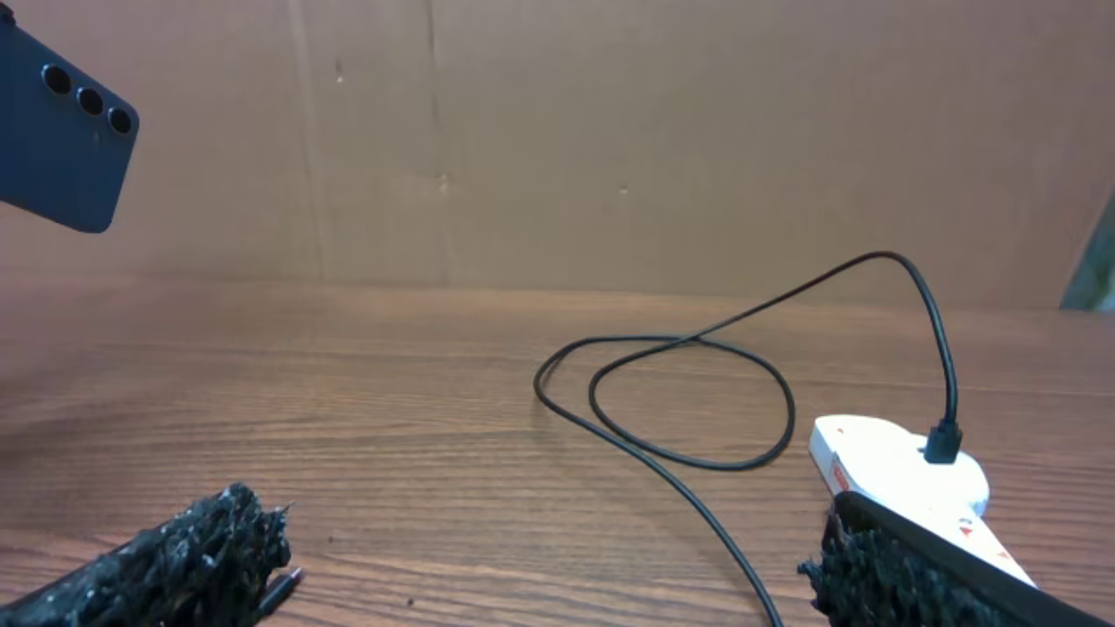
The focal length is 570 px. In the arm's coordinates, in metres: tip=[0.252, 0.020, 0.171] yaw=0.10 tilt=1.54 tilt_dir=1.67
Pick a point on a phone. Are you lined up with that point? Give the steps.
Phone: pixel (61, 148)
Where the gripper would land, going straight down: below the image
Offset right in the image ~ -0.242 m
Offset up in the image ~ 0.210 m
Image right, in the arm's axes = (cos(yaw), sin(yaw)) = (cos(0.10), sin(0.10)) = (0.995, 0.100)
Image up, in the arm's axes = (-sin(yaw), cos(yaw)) = (-0.100, 0.995)
Move = offset right * image right + offset up * image up = -0.242 * (0.995, 0.100) + 0.210 * (-0.100, 0.995) = (-0.262, 0.185) m
New position = tip + move = (0.252, 0.020) + (-0.262, 0.185) = (-0.010, 0.205) m
Length of the move = sqrt((-0.262)**2 + 0.185**2) = 0.321 m
Lined up (within 0.02 m)? 0.321 >= 0.02, so no
